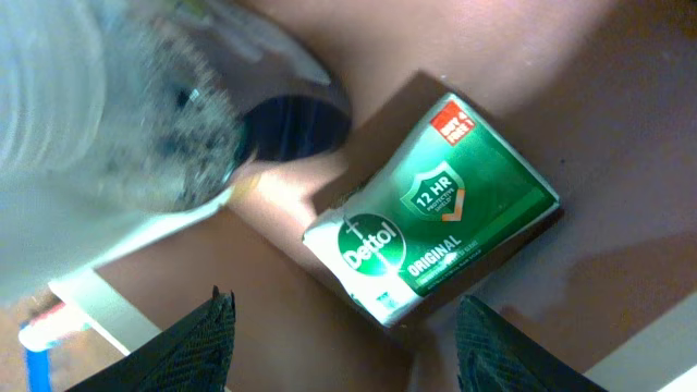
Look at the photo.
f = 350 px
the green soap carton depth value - 12.2 cm
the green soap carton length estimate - 8.2 cm
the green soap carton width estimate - 4.7 cm
